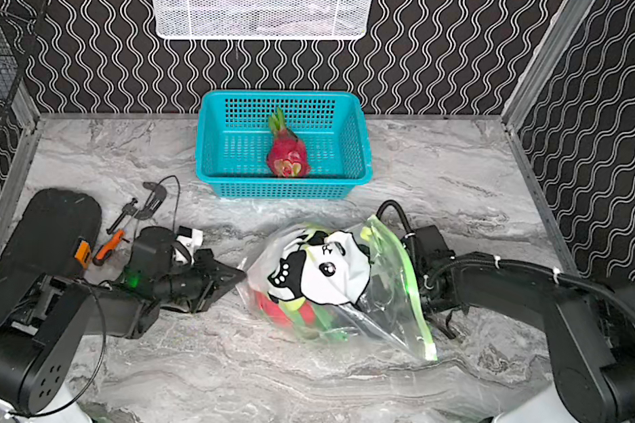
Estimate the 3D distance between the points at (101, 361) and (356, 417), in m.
0.44
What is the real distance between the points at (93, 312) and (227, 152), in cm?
67.6
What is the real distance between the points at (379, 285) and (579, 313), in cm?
33.1
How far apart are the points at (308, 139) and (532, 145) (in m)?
0.53
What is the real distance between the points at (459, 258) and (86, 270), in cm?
66.1
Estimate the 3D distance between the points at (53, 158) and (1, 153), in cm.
12.0
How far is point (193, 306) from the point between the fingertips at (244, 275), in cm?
10.8
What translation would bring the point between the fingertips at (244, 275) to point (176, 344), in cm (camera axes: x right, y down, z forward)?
-11.9, 11.8, -2.1
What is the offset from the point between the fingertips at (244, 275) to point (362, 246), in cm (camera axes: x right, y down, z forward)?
19.6, -6.1, -6.8
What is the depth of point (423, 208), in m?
1.07
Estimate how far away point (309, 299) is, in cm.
78.7
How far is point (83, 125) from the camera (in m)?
1.22
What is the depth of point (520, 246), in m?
1.01
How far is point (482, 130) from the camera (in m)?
1.21
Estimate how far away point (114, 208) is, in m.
1.07
